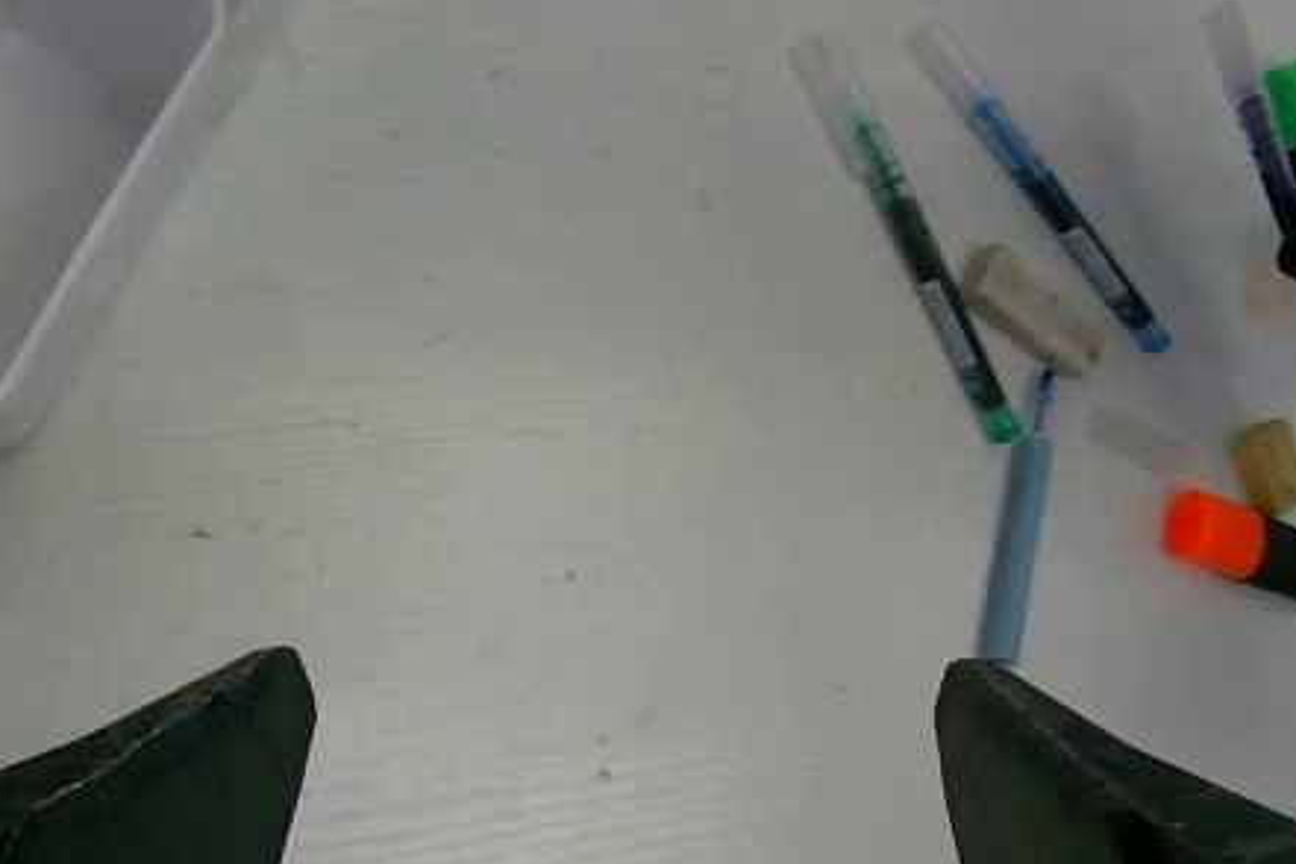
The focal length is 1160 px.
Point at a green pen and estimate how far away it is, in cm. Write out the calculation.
Position in the image: (821, 57)
Edges: (812, 40), (1011, 439)
Size in the image = √((1011 − 812)² + (439 − 40)²) = 446 px
True size ≈ 14.2 cm
Depth = focal length × true size / size in the image = 1160 × 14.2 / 446 = 36.9 cm
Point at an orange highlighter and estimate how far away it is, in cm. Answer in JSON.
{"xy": [1215, 533], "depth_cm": 40.5}
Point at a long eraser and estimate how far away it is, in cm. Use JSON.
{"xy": [1038, 318], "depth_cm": 38.1}
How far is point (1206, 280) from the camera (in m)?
0.433
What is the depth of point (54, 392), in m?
0.255
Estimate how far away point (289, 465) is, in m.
0.284
